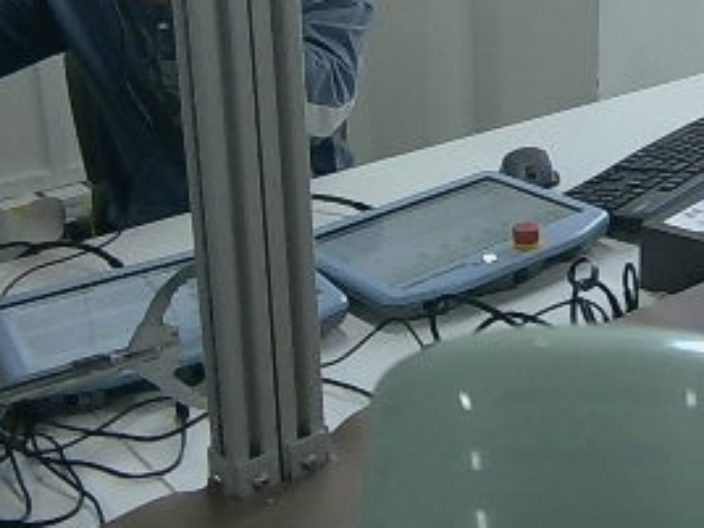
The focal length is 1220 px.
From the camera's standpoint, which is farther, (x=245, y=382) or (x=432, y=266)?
(x=432, y=266)

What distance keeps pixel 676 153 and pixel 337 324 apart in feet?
1.84

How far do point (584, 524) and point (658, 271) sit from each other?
3.551ft

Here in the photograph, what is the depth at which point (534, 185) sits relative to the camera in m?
1.44

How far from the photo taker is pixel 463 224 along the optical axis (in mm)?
1300

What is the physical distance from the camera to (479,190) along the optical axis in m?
1.39

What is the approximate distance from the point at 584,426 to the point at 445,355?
0.02 m

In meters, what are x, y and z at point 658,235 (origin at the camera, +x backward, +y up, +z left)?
(-1.168, 0.027, -0.297)

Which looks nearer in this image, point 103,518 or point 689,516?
point 689,516

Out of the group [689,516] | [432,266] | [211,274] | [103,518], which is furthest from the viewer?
[432,266]

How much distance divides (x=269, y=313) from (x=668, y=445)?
57.7 centimetres

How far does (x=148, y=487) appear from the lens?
3.109 feet

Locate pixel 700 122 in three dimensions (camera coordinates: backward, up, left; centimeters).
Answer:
(-159.6, 18.9, -46.7)

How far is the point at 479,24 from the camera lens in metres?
2.66

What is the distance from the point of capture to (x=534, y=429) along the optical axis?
0.14 metres

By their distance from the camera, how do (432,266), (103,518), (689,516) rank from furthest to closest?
(432,266)
(103,518)
(689,516)

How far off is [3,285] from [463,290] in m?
0.47

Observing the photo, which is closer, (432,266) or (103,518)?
(103,518)

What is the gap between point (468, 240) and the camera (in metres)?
1.25

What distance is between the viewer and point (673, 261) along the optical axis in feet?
3.81

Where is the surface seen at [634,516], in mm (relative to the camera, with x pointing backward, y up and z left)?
(-130, -27, -30)

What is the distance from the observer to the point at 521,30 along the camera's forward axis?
2.59 m

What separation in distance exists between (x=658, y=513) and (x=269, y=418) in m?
0.60
